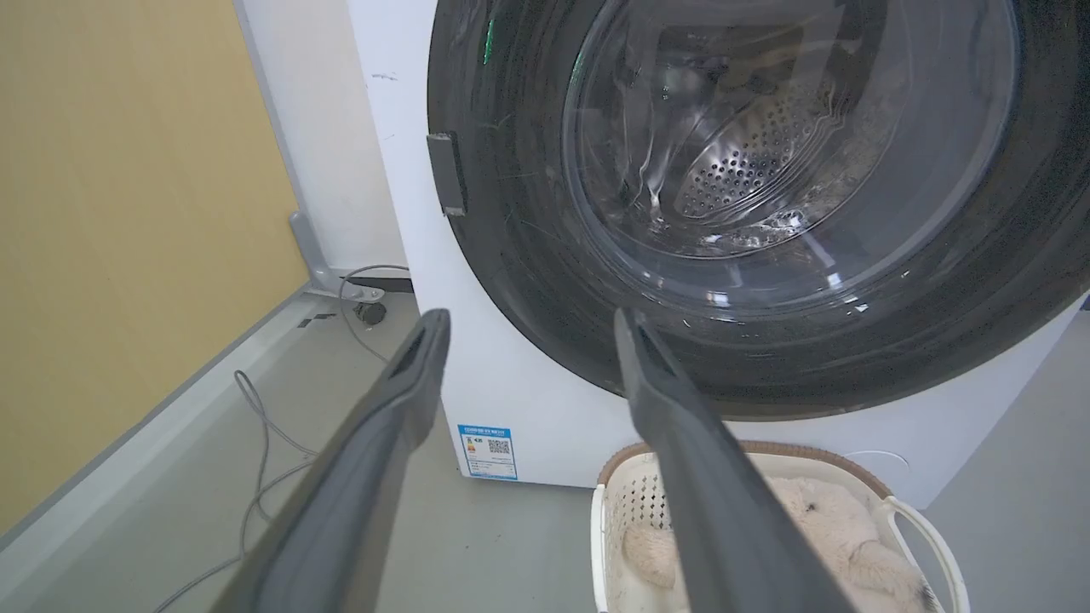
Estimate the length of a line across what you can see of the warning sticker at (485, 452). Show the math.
Real span ≈ 6.9 cm
Edges: (463, 452), (513, 452)
Span in pixels = 513 - 463 = 50 px
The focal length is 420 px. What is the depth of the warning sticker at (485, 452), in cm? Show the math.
Distance = focal length × real span / span in pixels = 420 × 6.9 / 50 = 58.0 cm
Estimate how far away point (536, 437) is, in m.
0.53
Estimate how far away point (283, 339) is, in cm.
99.8
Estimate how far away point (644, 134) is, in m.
0.36
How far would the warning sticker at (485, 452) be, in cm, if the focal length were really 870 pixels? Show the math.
Distance = focal length × real span / span in pixels = 870 × 6.9 / 50 = 120.1 cm
